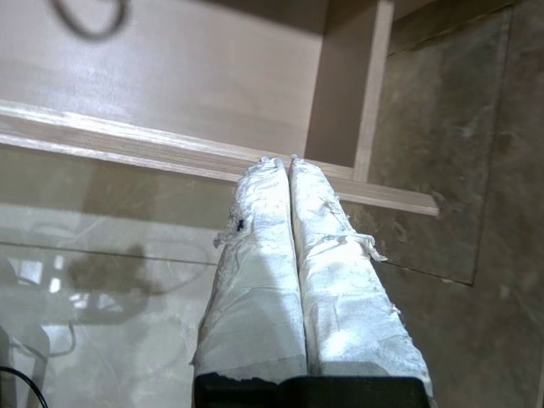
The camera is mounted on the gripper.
point <412, 18> z distance from camera: 20.4 in.
point <414, 17> observed depth: 20.3 in.
point <170, 361> distance to camera: 28.1 in.
depth reading for point <103, 337>: 26.5 in.
measured depth of point <118, 338>: 26.9 in.
distance between point <170, 361> and point <412, 18>: 24.6 in.
